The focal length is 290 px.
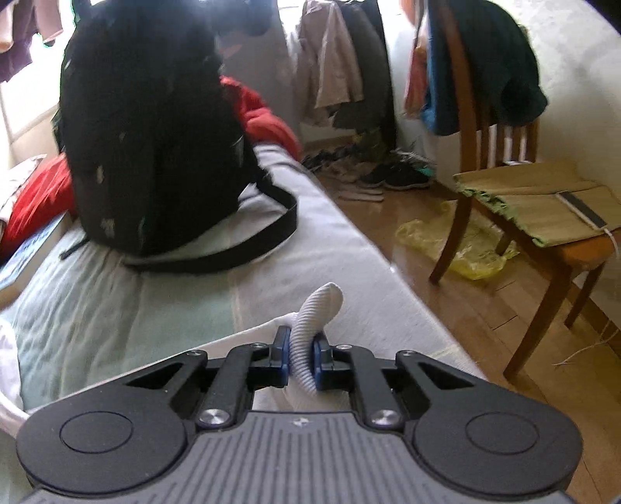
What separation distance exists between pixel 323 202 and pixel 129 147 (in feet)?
0.903

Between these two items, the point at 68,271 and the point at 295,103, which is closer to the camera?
the point at 68,271

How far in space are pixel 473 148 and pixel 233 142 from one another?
58.0cm

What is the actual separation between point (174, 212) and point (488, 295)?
0.942m

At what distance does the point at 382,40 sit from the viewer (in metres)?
1.150

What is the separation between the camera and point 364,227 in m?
1.217

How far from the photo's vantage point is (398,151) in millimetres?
1610

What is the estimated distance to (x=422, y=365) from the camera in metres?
0.080

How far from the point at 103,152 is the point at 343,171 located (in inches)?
59.88

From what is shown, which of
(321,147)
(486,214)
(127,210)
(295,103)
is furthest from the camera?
(321,147)

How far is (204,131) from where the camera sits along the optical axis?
294mm

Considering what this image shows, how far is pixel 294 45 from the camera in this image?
126.2 cm

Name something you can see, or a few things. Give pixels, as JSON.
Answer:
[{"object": "ribbed cuff", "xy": [316, 310]}]

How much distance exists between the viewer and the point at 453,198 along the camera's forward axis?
124.6 cm

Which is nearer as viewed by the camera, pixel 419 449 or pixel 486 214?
pixel 419 449

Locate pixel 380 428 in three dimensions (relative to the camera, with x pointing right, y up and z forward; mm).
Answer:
(17, -33, 52)

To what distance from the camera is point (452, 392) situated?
60mm

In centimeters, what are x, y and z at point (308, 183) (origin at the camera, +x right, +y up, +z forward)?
(1.4, 14.0, 47.7)
